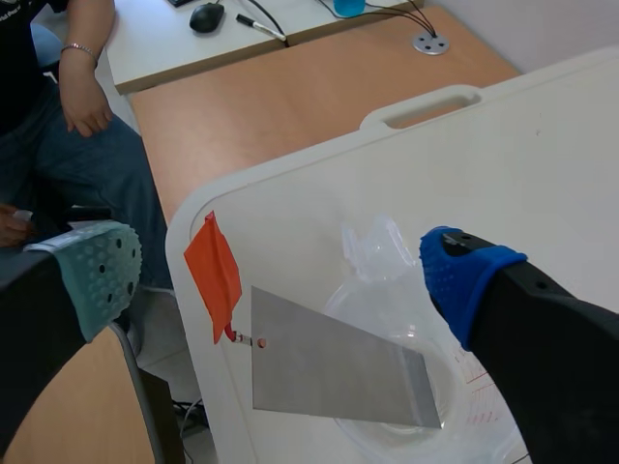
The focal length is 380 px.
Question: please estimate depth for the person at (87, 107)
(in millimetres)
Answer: Roughly 752 millimetres from the viewpoint.

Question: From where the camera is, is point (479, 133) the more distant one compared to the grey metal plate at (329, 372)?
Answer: yep

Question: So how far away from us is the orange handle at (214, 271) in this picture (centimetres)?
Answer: Somewhere near 10.4 centimetres.

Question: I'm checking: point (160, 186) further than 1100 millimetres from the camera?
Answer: nope

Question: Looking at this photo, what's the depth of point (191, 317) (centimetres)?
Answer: Roughly 26.4 centimetres.

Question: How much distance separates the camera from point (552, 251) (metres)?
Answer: Point (552, 251) sits about 0.286 metres away.

